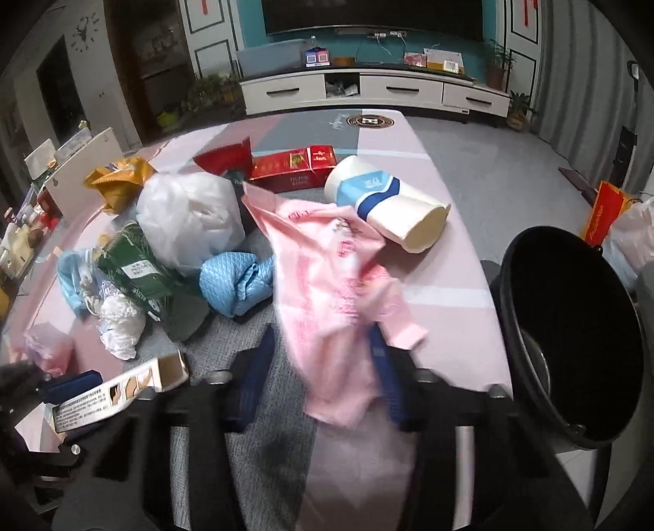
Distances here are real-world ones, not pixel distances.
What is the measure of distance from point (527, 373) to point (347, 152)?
0.30 meters

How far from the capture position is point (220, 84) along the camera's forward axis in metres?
1.47

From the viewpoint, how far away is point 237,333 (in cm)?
15.6

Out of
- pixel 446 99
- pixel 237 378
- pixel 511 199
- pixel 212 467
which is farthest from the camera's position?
pixel 446 99

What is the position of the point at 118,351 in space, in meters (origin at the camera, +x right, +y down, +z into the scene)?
(-0.154, 0.065, 0.133)

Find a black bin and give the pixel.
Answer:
(572, 335)

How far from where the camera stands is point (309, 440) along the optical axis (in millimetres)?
110

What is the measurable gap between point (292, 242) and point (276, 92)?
1.84m

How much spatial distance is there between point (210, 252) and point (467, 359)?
171mm

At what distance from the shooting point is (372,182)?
0.574 ft

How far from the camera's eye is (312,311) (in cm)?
10.5

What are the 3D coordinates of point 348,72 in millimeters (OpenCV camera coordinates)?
(164, -1314, 1346)

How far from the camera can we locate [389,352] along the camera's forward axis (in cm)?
9.4

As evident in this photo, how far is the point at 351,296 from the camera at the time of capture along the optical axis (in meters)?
0.10

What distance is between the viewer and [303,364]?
9.6cm

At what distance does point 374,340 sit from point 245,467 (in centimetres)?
10.1

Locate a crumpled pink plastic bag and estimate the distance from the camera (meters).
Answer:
[327,278], 0.111 meters

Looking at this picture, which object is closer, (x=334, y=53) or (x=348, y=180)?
(x=348, y=180)

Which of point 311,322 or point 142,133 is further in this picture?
point 142,133
